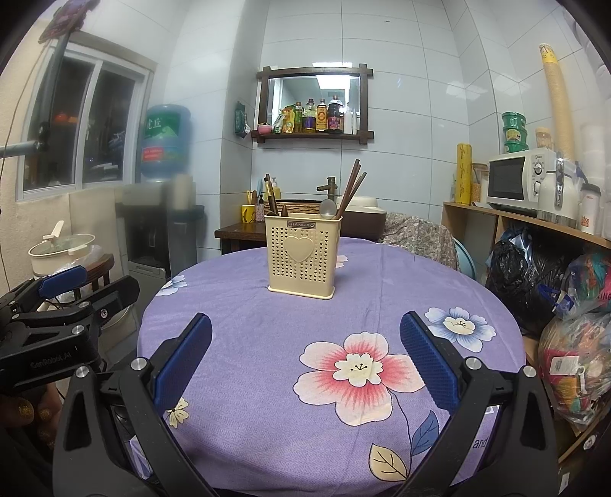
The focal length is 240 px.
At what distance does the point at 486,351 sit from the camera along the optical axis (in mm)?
251

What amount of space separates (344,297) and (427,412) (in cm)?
29.2

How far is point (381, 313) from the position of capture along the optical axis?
1.284ft

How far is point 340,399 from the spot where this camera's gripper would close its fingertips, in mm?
154

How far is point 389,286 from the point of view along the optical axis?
19.75 inches

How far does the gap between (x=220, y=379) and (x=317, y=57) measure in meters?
1.758

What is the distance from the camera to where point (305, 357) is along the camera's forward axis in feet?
0.922

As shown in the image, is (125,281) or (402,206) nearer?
(125,281)

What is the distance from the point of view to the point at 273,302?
1.391ft

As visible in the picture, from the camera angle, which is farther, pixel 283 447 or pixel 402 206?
pixel 402 206

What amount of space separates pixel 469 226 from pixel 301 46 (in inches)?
66.06

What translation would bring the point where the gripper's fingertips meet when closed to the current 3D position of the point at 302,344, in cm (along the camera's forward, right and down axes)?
(18.0, -0.6, 9.9)

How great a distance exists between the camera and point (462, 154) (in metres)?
1.041

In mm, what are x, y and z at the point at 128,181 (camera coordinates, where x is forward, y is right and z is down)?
(1009, -1002, -373)

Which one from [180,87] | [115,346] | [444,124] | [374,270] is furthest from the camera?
[444,124]

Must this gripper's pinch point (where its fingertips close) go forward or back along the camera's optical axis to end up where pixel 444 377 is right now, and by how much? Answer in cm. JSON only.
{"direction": "back", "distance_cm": 6.5}

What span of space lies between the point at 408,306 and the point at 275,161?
4.245ft

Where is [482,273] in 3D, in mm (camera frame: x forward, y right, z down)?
(1022, 972, 145)

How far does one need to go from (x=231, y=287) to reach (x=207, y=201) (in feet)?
2.748

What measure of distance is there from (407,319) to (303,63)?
1725mm

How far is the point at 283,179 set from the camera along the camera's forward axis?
1.462 meters

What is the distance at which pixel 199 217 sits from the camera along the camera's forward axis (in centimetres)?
108.6

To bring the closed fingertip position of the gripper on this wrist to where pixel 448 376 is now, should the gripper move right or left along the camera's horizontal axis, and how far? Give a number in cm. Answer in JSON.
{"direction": "right", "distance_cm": 4.9}

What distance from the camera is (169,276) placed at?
101.7cm

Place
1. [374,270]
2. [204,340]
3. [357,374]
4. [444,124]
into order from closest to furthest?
1. [204,340]
2. [357,374]
3. [374,270]
4. [444,124]

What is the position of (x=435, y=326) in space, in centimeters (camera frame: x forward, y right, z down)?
(33.9, 22.0, 13.4)
